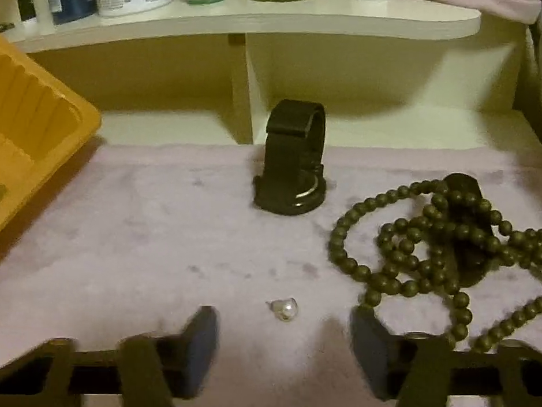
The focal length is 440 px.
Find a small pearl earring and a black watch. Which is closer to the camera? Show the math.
Small pearl earring: pixel (284, 309), depth ≈ 18.6 cm
Black watch: pixel (293, 166), depth ≈ 23.4 cm
Comparison: 18.6 < 23.4
Closer: small pearl earring
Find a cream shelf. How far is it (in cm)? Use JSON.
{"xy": [284, 15], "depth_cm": 25.0}
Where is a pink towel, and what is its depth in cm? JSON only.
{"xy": [169, 229], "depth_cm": 23.4}
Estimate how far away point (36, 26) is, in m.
0.314
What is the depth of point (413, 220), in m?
0.216
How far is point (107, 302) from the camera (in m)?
0.195
